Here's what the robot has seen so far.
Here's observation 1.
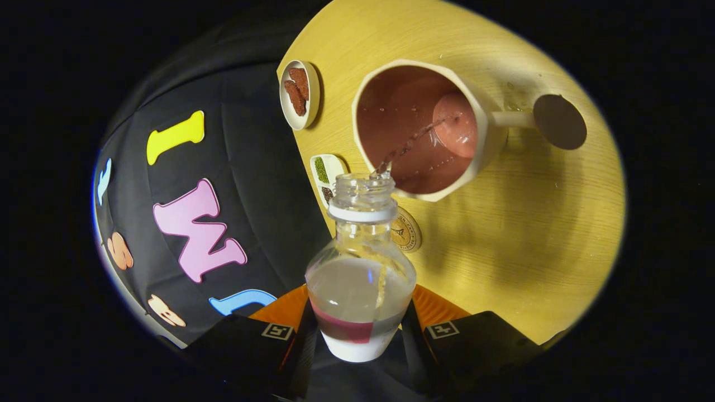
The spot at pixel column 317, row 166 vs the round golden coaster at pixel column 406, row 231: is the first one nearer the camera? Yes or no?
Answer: No
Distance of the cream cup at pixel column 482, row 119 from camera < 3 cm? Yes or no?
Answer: No
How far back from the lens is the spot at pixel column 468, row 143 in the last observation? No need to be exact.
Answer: 15 cm
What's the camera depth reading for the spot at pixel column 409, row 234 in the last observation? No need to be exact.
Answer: 30 cm
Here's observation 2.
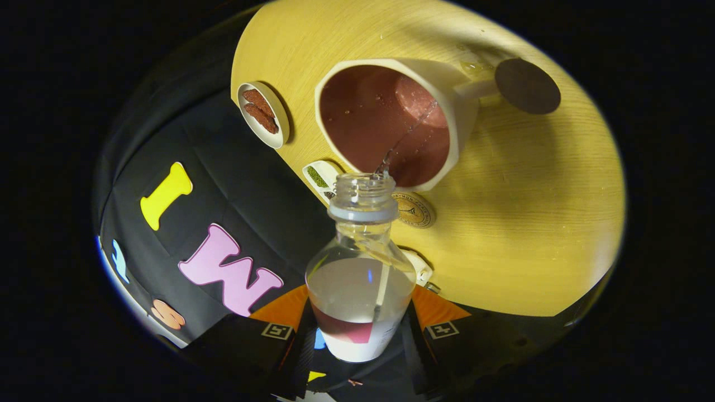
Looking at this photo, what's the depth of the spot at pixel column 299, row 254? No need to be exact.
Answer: 61 cm
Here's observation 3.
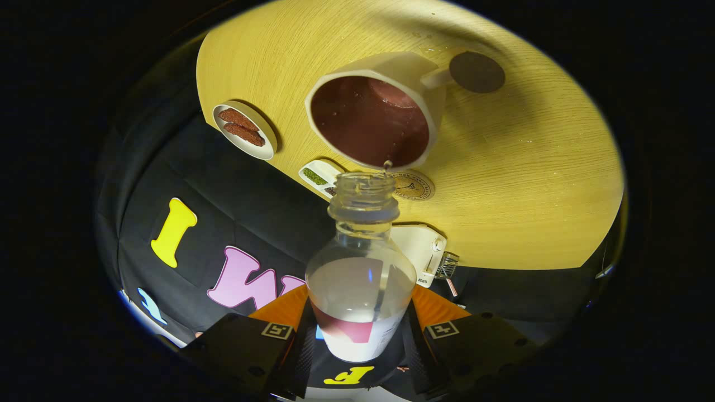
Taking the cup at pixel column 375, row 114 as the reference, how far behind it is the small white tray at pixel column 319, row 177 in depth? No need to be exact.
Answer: 28 cm
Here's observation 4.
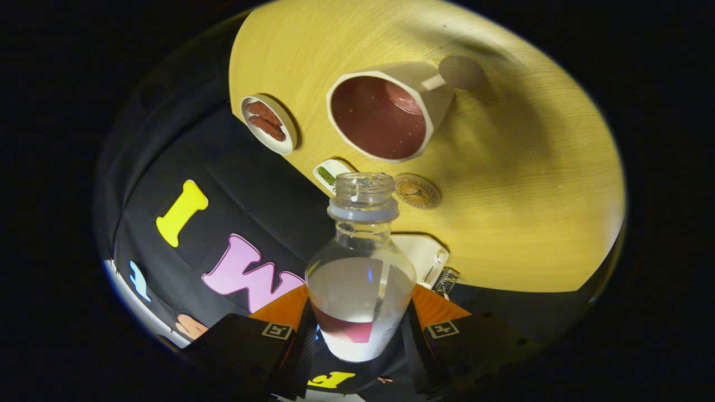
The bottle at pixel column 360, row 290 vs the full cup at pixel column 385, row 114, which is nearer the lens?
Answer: The bottle
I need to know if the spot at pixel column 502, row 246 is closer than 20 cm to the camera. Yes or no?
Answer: No
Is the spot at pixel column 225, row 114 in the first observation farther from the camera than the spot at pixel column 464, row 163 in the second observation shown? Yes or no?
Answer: Yes
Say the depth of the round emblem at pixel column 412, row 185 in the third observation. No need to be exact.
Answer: 32 cm
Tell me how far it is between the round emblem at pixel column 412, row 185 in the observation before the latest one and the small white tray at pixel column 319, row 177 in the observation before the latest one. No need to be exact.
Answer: 23 cm
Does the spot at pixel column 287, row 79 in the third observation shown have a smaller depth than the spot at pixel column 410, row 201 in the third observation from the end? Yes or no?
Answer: Yes
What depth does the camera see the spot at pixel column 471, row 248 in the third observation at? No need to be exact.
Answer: 49 cm
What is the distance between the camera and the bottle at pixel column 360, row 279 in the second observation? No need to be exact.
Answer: 8 cm
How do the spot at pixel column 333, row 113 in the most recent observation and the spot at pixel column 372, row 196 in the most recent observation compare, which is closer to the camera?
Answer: The spot at pixel column 372, row 196 in the most recent observation
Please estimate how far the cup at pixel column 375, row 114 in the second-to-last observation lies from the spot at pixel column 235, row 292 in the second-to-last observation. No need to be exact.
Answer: 74 cm
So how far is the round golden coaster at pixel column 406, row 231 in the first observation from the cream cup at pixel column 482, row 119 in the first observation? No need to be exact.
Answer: 26 cm
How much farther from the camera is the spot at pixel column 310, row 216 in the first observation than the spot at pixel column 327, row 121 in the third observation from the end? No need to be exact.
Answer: 54 cm
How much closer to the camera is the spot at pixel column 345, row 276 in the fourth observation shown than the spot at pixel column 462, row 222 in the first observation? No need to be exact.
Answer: 13 cm
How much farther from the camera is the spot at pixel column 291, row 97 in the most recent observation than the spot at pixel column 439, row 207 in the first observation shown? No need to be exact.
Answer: 4 cm
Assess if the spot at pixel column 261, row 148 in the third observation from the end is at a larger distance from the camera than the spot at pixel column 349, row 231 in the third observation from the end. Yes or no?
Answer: Yes
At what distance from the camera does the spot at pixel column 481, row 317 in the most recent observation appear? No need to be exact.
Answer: 6 cm
